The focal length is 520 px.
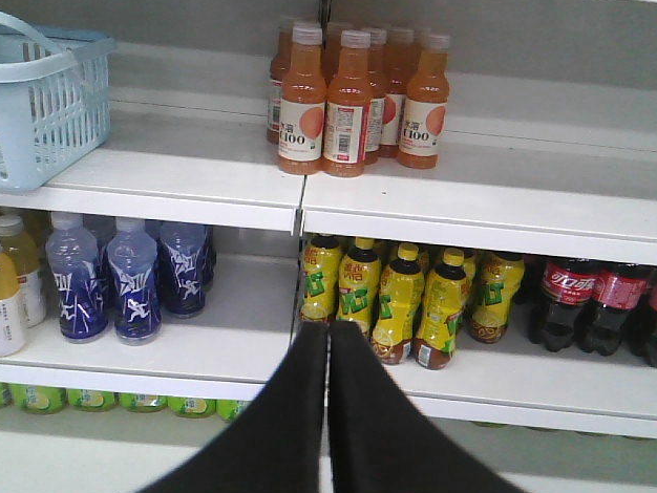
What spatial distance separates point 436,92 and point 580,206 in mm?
263

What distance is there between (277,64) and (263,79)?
4.47 inches

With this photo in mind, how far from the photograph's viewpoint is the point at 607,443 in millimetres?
1079

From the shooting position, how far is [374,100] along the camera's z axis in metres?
0.756

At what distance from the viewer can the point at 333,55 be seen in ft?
2.359

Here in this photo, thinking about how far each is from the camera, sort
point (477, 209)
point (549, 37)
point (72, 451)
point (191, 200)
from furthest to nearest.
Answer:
point (72, 451)
point (549, 37)
point (477, 209)
point (191, 200)

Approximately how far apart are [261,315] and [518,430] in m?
0.587

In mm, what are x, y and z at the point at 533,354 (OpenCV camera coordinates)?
(355, 186, 913)

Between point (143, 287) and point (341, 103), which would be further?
point (143, 287)

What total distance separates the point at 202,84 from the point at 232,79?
2.21 inches

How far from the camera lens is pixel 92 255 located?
2.583 feet

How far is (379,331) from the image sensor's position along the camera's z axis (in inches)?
32.96

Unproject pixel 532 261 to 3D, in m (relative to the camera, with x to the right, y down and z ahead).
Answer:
(0.363, 0.027, 0.931)

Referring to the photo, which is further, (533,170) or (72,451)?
(72,451)

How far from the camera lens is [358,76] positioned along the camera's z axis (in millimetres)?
701

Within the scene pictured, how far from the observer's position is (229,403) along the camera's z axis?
1.013m

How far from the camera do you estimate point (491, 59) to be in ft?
2.915

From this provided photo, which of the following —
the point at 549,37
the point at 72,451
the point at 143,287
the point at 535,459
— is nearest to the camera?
the point at 143,287

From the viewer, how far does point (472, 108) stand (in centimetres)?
93.2

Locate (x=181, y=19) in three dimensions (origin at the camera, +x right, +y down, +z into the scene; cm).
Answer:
(-25.0, -38.7, 87.7)

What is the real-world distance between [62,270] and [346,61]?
513 millimetres

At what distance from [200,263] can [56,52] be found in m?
0.410

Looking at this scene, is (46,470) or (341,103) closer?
(341,103)
